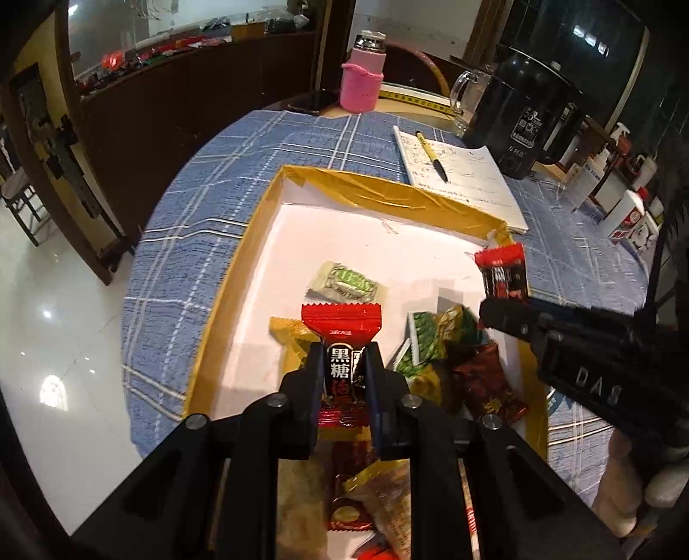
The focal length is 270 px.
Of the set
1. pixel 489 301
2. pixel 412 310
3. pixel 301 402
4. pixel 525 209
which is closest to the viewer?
pixel 301 402

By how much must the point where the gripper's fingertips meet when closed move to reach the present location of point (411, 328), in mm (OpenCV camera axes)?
(49, -4, 50)

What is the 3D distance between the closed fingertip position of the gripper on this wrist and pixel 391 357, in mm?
65

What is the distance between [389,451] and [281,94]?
5.137ft

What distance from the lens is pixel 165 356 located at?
0.163 metres

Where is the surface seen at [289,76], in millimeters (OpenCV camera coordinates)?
(-285, -1114, 1086)

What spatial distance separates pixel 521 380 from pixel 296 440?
0.193 m

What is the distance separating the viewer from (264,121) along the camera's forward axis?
0.406 metres

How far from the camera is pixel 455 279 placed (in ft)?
0.752

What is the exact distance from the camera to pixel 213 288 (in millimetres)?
190

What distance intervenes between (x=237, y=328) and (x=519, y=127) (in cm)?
48.7

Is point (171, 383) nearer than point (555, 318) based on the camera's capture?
No

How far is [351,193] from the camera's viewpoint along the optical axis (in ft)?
0.767

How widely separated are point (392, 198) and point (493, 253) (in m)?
0.112

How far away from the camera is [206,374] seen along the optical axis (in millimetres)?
129

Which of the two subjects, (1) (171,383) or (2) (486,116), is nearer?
(1) (171,383)

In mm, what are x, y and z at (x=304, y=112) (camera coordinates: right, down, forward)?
(-74, -339, 441)

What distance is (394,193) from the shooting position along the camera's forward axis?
0.231 m

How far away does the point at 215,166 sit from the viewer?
1.018ft

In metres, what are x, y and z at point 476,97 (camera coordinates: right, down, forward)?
(0.264, -0.367, 0.375)

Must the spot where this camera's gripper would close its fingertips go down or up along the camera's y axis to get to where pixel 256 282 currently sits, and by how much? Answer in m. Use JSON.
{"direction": "up", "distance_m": 0.036}

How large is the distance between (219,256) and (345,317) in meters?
0.142

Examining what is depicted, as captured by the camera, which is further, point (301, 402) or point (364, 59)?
point (364, 59)

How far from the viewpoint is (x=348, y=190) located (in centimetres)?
23.2

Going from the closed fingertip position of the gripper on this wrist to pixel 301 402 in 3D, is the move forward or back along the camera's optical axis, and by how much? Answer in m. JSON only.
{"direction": "back", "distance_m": 0.050}

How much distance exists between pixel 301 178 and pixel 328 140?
15.0 centimetres

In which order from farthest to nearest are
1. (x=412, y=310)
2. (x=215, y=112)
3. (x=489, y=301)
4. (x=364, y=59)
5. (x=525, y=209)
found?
(x=215, y=112) → (x=364, y=59) → (x=525, y=209) → (x=412, y=310) → (x=489, y=301)
